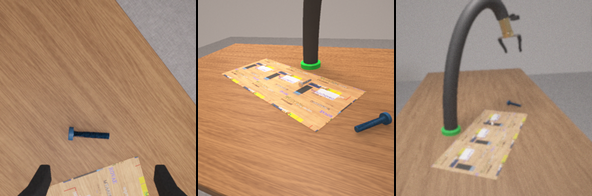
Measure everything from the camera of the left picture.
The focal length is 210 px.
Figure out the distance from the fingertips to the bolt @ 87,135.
around 298 millimetres
